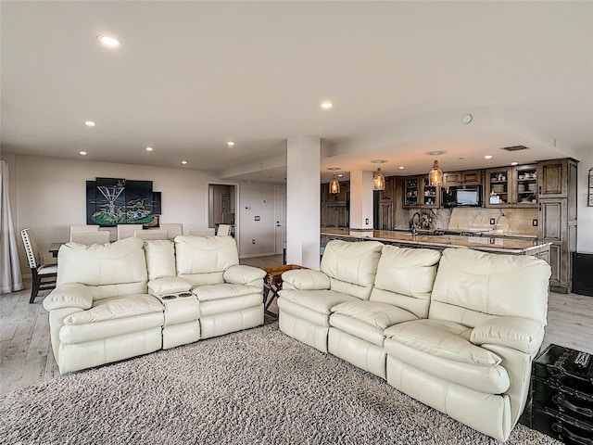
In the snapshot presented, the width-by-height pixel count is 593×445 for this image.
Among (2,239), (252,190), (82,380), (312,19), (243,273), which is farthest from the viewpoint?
(252,190)

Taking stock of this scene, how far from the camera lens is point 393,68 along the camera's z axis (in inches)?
99.5

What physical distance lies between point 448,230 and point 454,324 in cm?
589

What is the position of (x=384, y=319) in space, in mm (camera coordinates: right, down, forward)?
(685, 749, 2504)

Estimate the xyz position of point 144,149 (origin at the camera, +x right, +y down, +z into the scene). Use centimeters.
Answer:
(-277, -132, 589)

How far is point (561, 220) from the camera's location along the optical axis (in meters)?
5.70

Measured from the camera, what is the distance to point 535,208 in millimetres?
6293

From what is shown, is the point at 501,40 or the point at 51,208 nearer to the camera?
the point at 501,40

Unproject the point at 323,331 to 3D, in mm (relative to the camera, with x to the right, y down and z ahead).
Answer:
(250, 995, 2959)

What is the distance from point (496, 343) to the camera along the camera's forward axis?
1963 millimetres

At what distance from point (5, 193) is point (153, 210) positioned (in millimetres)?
3011

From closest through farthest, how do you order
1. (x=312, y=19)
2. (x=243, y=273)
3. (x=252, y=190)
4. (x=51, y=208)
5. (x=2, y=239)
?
(x=312, y=19), (x=243, y=273), (x=2, y=239), (x=51, y=208), (x=252, y=190)

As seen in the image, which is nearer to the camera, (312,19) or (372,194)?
(312,19)

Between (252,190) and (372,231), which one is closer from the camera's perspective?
(372,231)

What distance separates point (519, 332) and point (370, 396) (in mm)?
1064

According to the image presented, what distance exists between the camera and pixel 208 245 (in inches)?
158

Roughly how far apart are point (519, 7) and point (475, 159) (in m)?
4.32

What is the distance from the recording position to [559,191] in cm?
567

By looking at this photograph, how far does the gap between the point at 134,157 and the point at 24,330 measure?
4003 millimetres

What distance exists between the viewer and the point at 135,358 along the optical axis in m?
2.90

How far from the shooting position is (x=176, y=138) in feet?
16.4

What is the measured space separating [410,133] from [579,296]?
4287 mm

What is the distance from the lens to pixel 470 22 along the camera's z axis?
1915 millimetres
